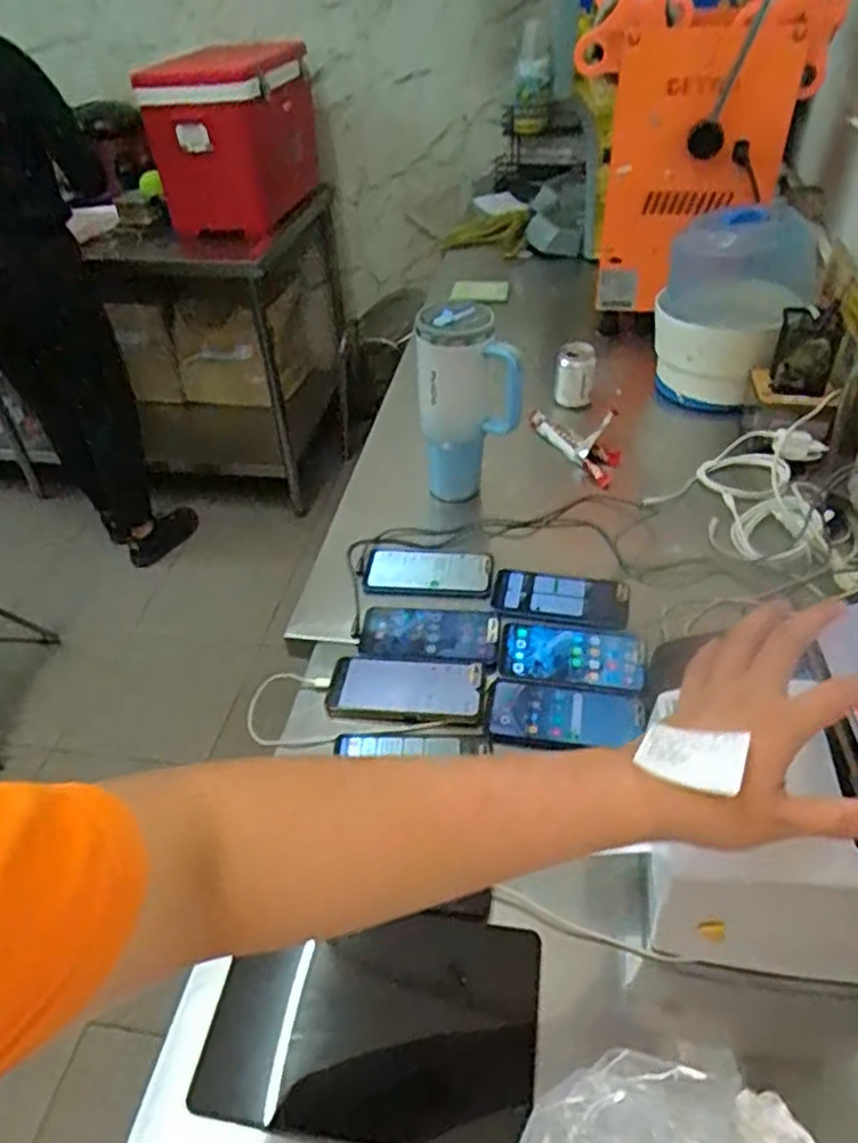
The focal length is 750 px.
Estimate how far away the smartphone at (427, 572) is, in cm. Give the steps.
Edge pixels: (364, 569), (492, 574)
Physical size across the view ≈ 16.3 cm
Apparent size = √((492 − 364)² + (574 − 569)²) = 128 px
Distance = focal length × physical size ÷ apparent size = 750 × 16.3 ÷ 128 = 95.5 cm
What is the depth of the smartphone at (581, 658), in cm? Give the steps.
Edge pixels: (499, 648), (644, 665)
Physical size across the view ≈ 16.4 cm
Apparent size = √((644 − 499)² + (665 − 648)²) = 146 px
Distance = focal length × physical size ÷ apparent size = 750 × 16.4 ÷ 146 = 84.2 cm
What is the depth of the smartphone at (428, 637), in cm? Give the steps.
Edge pixels: (360, 630), (497, 640)
Physical size across the view ≈ 16.1 cm
Apparent size = √((497 − 360)² + (640 − 630)²) = 137 px
Distance = focal length × physical size ÷ apparent size = 750 × 16.1 ÷ 137 = 88.1 cm
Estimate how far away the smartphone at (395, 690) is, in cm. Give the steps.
Edge pixels: (329, 685), (482, 696)
Physical size across the view ≈ 16.9 cm
Apparent size = √((482 − 329)² + (696 − 685)²) = 153 px
Distance = focal length × physical size ÷ apparent size = 750 × 16.9 ÷ 153 = 82.8 cm
